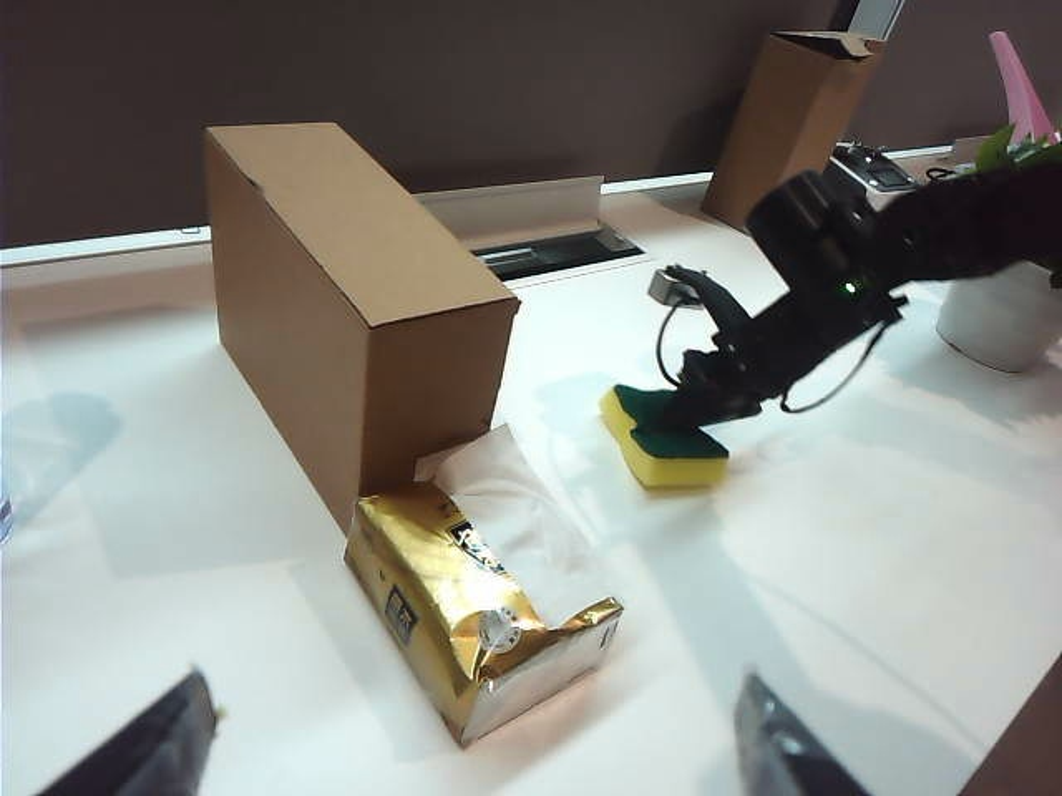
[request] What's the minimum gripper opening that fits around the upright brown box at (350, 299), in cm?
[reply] 25.8cm
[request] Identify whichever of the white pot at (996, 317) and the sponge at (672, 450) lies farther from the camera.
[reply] the white pot
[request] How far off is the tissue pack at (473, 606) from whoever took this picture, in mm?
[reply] 386mm
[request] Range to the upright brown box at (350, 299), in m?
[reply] 0.378m
